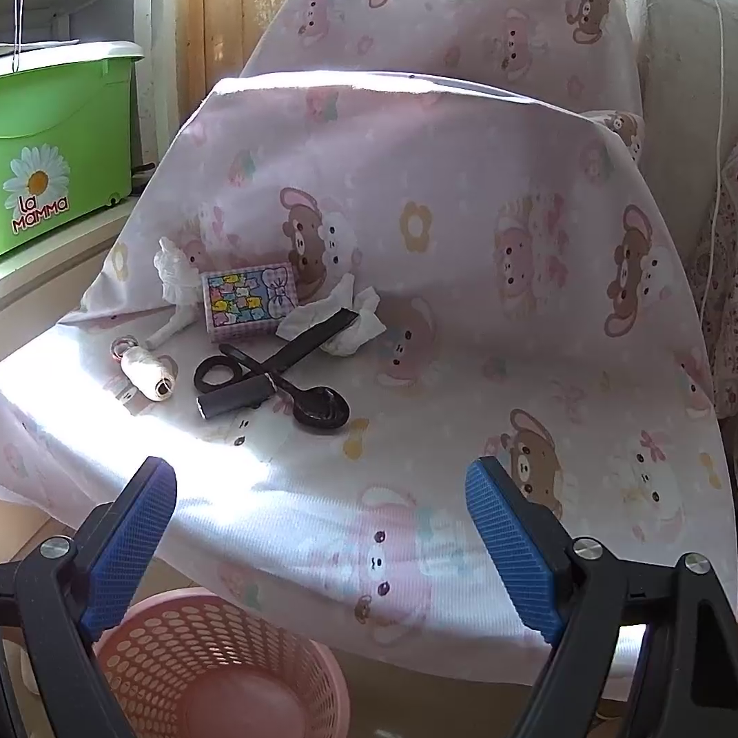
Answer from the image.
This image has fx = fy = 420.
Question: In terms of the image's left and right, which way does the white tissue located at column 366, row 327 go to reach the patterned small box located at column 251, row 300?
Answer: left

Question: Is the patterned small box located at column 251, row 300 too wide relative to a 4cm gripper opening?
Answer: yes

